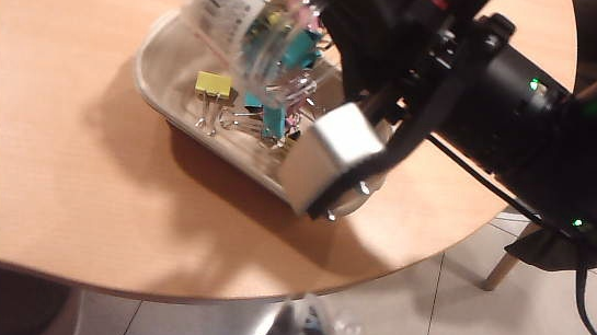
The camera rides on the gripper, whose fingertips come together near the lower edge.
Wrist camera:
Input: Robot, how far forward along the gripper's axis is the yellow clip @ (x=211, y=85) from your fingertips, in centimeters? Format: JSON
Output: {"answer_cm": 27.9}
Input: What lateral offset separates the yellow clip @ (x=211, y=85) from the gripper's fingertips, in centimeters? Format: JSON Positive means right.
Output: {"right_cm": -9.3}
